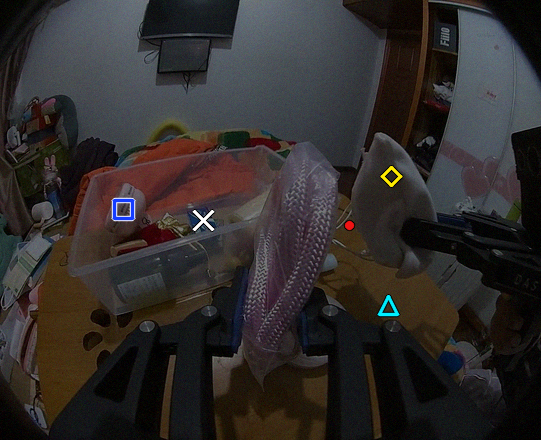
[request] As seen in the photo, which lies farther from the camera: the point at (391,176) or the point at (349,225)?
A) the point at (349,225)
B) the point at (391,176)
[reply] A
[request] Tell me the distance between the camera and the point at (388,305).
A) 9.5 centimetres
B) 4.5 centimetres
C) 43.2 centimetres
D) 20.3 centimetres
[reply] D
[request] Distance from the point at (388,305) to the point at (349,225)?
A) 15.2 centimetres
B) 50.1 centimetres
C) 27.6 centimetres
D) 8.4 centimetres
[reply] A
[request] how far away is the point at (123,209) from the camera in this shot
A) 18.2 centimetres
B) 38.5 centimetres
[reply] A
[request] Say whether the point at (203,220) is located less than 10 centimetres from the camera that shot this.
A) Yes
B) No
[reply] B
